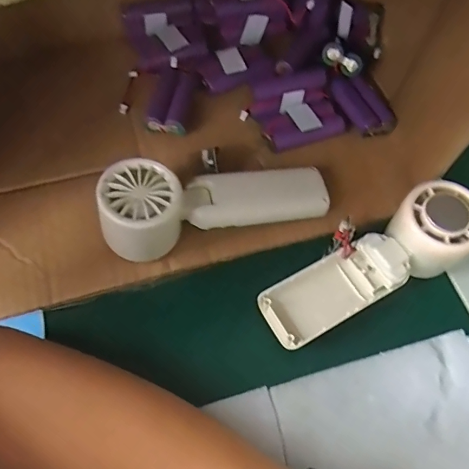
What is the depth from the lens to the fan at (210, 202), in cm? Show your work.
Edges: (100, 226), (318, 170)
Actual size across the line of sight ≈ 16.4 cm
Size in the image = √((318 − 100)² + (226 − 170)²) = 225 px
Focal length ≈ 430 px
Depth = focal length × actual size ÷ size in the image = 430 × 16.4 ÷ 225 = 31.3 cm
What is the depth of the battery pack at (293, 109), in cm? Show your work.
Edges: (241, 120), (327, 94)
Actual size across the line of sight ≈ 7.8 cm
Size in the image = √((327 − 241)² + (120 − 94)²) = 90 px
Depth = focal length × actual size ÷ size in the image = 430 × 7.8 ÷ 90 = 37.3 cm
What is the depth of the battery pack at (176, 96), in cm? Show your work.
Edges: (181, 70), (163, 132)
Actual size across the line of sight ≈ 5.7 cm
Size in the image = √((181 − 163)² + (132 − 70)²) = 65 px
Depth = focal length × actual size ÷ size in the image = 430 × 5.7 ÷ 65 = 37.7 cm
